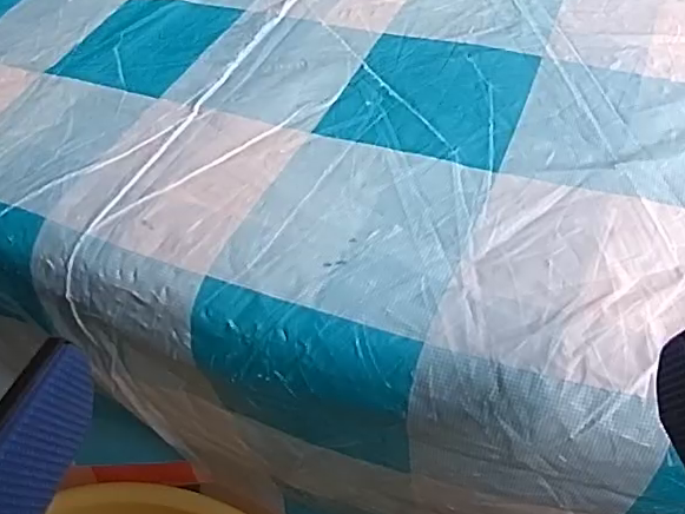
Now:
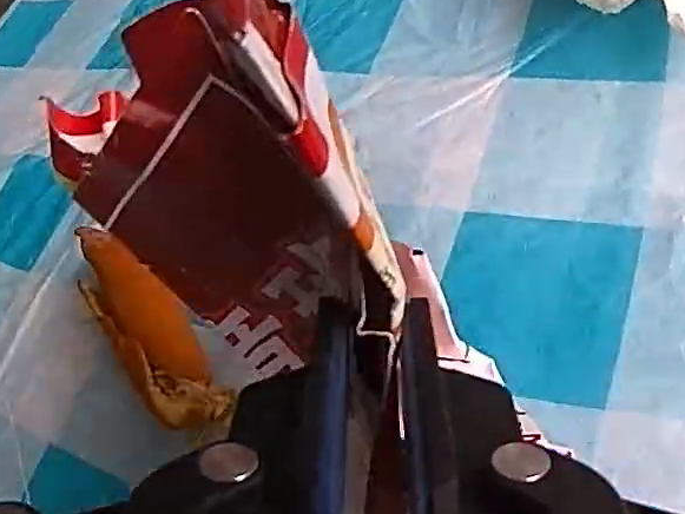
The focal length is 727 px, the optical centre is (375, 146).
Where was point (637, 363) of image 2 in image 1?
out of view
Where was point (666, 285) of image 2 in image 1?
out of view
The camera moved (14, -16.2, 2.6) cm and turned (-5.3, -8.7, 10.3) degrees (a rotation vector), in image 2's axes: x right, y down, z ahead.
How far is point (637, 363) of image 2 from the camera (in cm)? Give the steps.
Match in image 1: out of view, so can't triangulate
Depth by eye ≈ 16.8 cm
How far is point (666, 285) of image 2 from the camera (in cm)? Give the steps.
Match in image 1: out of view, so can't triangulate
Depth by eye ≈ 17.9 cm
